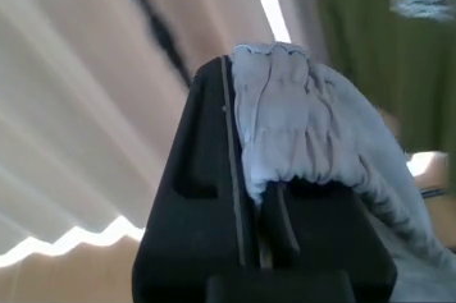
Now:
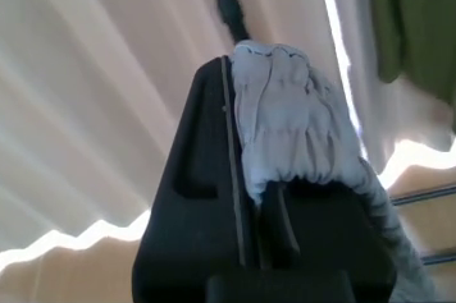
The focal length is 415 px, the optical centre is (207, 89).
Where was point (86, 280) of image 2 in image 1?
[62, 286]
